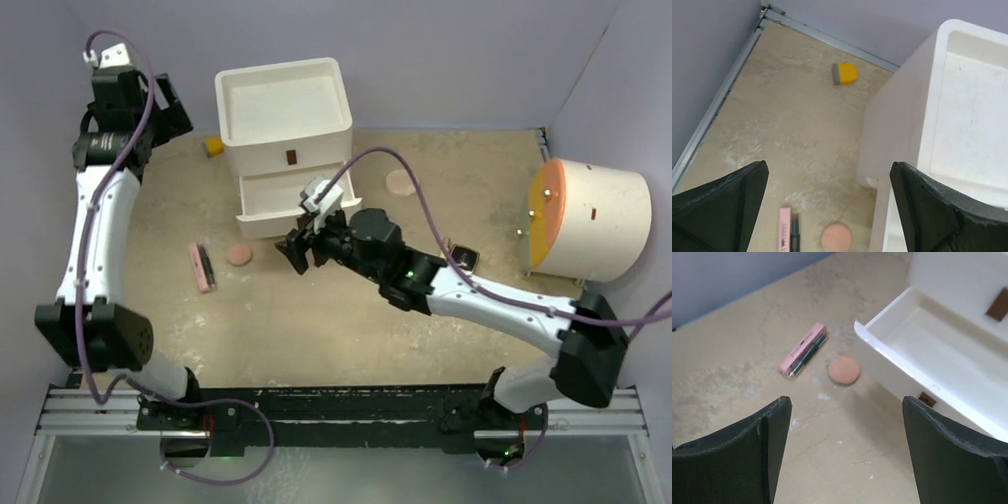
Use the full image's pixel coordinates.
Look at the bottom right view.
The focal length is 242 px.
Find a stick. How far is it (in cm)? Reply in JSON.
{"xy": [802, 349], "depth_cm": 46.6}
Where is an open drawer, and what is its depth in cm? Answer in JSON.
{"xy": [953, 361], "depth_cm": 35.9}
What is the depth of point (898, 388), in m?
0.323
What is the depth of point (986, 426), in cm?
24.8
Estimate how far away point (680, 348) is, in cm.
49.5
